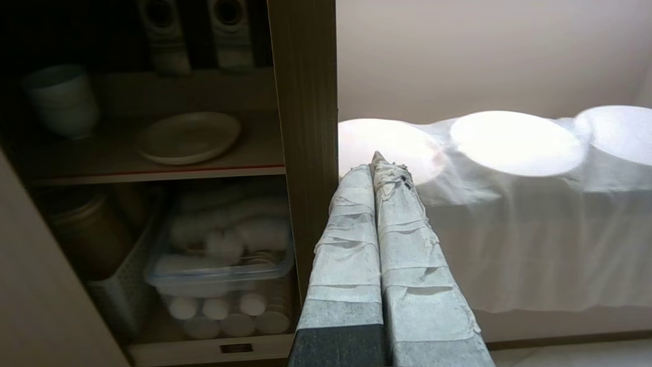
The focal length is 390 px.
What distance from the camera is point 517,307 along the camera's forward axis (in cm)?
79.5

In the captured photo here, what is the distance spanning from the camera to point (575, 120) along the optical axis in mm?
827

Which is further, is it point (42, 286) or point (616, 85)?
point (616, 85)

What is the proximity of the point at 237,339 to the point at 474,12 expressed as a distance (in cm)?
87.1

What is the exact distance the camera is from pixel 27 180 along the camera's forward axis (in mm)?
590

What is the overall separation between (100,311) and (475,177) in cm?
74.8

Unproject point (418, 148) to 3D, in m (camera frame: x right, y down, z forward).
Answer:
(0.179, -0.067, 0.741)

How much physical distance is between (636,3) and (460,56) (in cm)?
38.2

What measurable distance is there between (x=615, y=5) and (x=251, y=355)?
43.43 inches

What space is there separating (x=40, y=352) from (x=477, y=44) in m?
1.129

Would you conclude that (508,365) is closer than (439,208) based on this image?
No

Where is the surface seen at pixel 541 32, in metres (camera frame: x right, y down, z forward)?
(0.471, -0.330, 0.829)

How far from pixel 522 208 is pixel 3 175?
81.5 cm

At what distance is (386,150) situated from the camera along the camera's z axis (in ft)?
2.409

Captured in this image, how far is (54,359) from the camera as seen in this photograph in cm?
81.1

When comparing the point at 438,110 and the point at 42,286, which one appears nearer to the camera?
the point at 42,286

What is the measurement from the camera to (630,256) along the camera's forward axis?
0.719m

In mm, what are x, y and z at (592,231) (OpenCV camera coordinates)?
(493, 90, 686)

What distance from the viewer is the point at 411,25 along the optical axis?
2.696 feet

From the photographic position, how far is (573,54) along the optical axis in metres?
0.855

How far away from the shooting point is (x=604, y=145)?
0.719 metres
